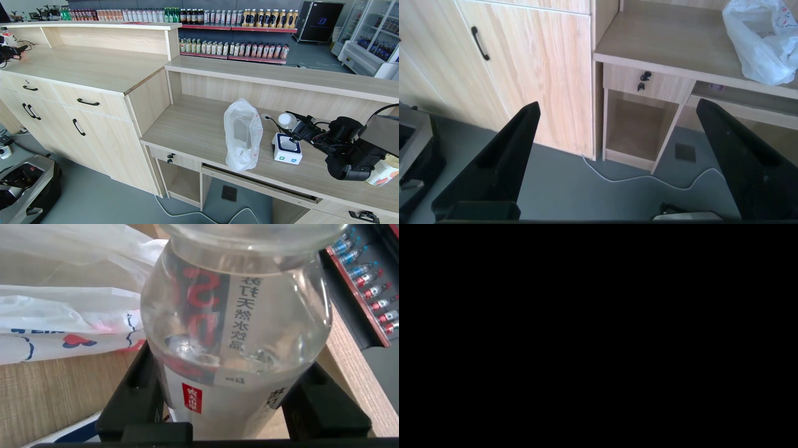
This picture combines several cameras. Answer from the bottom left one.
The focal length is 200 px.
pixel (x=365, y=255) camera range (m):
0.86
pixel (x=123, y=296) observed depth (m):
0.22
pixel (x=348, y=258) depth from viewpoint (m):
0.87
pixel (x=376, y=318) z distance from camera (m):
0.85
